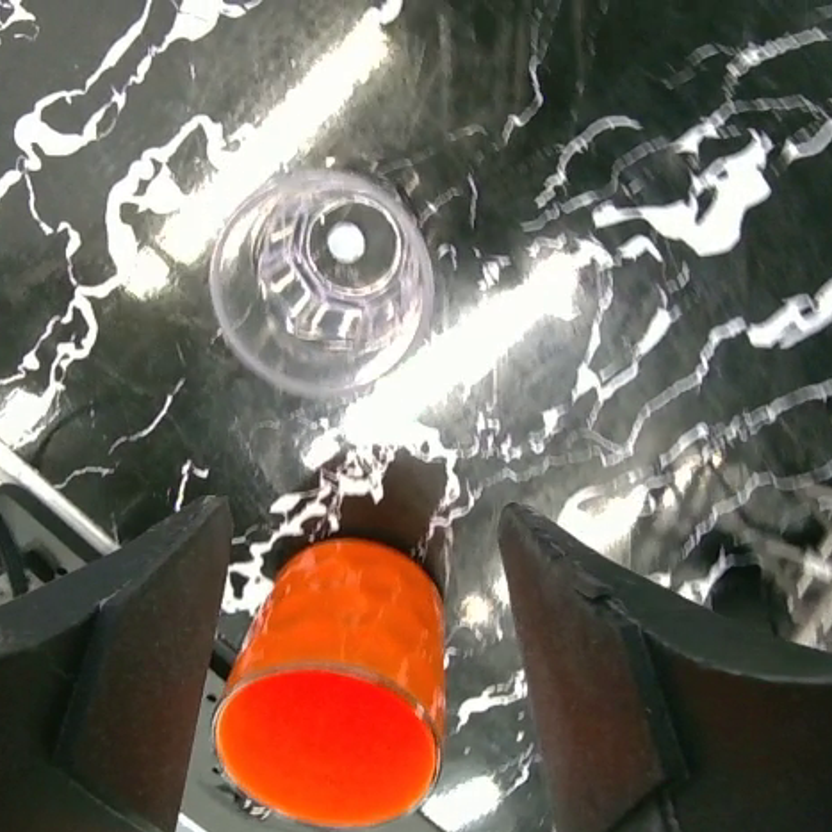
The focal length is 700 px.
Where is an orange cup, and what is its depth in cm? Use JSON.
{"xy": [330, 711], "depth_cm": 24.8}
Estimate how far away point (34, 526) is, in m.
0.33
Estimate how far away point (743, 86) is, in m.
0.22
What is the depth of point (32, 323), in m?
0.29
